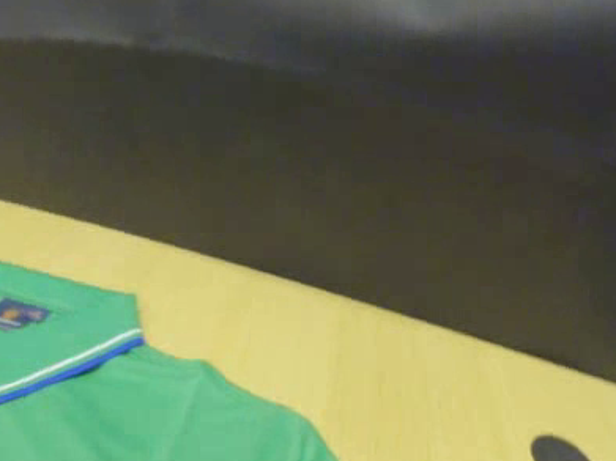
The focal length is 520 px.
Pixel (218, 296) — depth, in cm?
35.7 centimetres
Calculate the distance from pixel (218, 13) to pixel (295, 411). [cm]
29.4 centimetres
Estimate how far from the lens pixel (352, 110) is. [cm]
32.9 centimetres
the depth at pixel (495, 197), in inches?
13.2 inches
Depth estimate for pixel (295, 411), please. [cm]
25.9 centimetres
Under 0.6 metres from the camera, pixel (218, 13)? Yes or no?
yes
